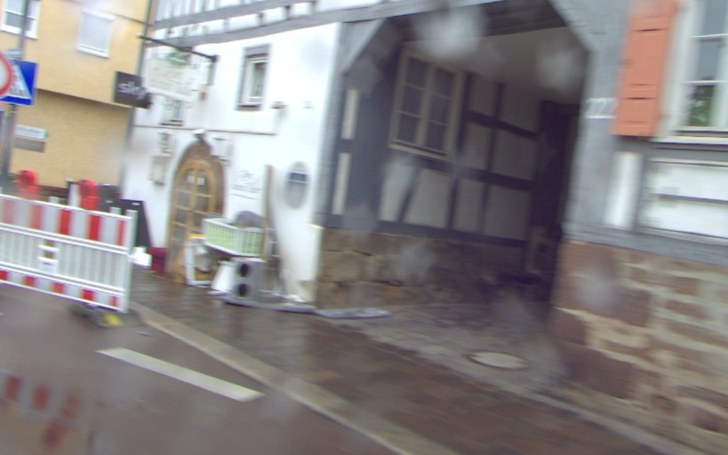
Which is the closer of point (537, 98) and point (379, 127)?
point (379, 127)

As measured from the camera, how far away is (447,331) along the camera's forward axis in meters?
7.60

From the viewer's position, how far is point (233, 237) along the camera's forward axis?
8521mm

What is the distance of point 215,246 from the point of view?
887 cm

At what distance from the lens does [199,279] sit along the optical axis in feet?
29.6

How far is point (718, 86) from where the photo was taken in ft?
14.9

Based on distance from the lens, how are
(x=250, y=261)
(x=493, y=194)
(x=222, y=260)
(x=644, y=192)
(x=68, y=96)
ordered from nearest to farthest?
(x=644, y=192) → (x=250, y=261) → (x=222, y=260) → (x=493, y=194) → (x=68, y=96)

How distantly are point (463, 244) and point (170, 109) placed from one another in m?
6.30

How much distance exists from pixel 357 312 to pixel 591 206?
381cm

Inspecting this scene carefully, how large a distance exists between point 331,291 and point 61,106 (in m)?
14.6

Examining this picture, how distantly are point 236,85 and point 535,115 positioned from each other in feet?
15.8

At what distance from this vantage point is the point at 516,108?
32.2 feet

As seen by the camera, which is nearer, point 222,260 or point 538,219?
point 222,260

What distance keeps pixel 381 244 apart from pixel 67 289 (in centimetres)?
371

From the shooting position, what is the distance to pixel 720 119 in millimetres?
4830

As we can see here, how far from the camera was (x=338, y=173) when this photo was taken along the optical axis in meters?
8.10

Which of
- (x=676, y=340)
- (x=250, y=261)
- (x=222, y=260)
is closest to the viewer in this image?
(x=676, y=340)

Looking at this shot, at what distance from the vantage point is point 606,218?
5.10 metres

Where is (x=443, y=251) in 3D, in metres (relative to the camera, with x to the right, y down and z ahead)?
(1.17, 0.33, 9.13)

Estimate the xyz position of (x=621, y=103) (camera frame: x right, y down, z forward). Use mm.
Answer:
(2138, -990, 4992)

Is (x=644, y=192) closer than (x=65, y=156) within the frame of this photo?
Yes

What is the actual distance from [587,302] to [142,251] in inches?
326

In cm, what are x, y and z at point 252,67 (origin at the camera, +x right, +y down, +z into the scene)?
(-170, -238, 988)
